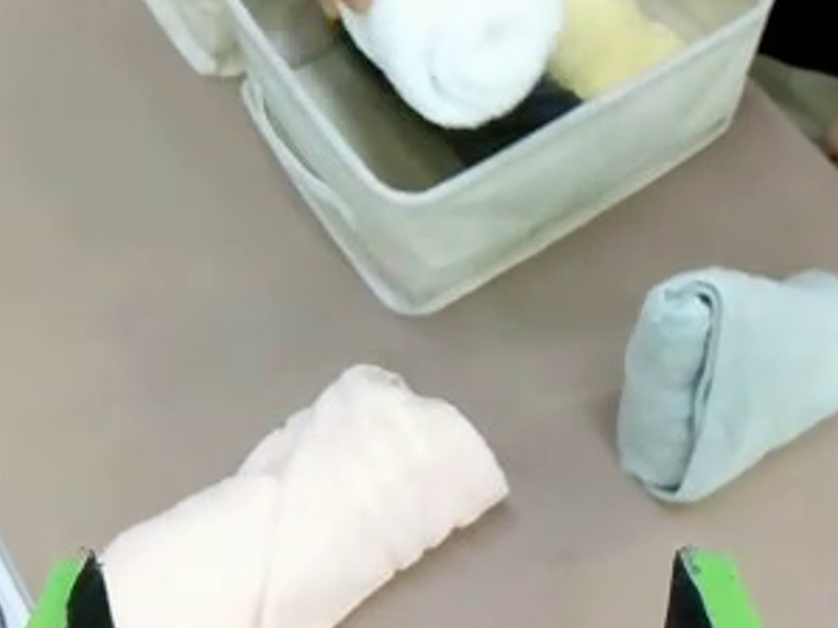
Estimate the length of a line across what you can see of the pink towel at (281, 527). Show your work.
True size ≈ 9.2 cm
Edge pixels: (241, 472), (344, 615)
Size in pixels = sqrt((344 - 241)^2 + (615 - 472)^2) = 176 px
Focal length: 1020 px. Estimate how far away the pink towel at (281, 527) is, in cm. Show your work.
Depth = focal length * true size / size in pixels = 1020 * 9.2 / 176 = 53.3 cm
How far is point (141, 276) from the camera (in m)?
0.646
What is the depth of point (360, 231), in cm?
58.9
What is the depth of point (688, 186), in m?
0.665
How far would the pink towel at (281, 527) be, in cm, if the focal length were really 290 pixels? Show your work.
Depth = focal length * true size / size in pixels = 290 * 9.2 / 176 = 15.2 cm
